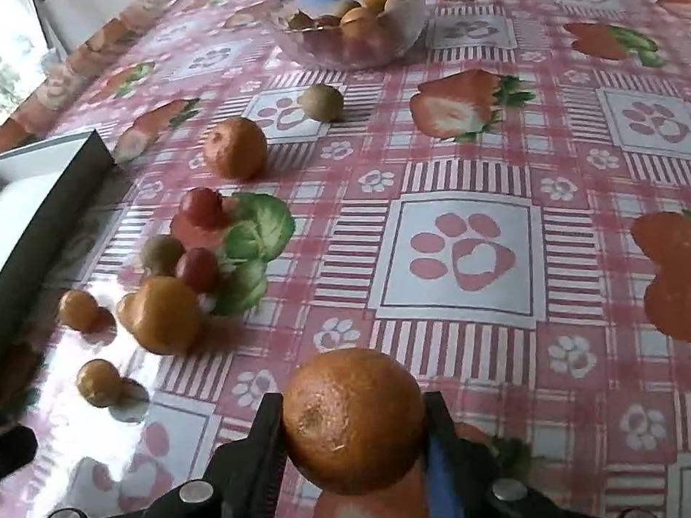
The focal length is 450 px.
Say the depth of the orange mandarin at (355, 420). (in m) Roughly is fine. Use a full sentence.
Relative to the camera, the orange mandarin at (355, 420) sits at a depth of 0.10m.
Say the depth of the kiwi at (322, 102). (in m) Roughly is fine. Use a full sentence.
Relative to the camera, the kiwi at (322, 102) sits at a depth of 0.26m.
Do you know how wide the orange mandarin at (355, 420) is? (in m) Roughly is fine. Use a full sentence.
The estimated width of the orange mandarin at (355, 420) is 0.03m.
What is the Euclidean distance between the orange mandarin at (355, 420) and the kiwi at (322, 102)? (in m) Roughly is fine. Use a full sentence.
From the orange mandarin at (355, 420) to the kiwi at (322, 102) it is 0.22m.
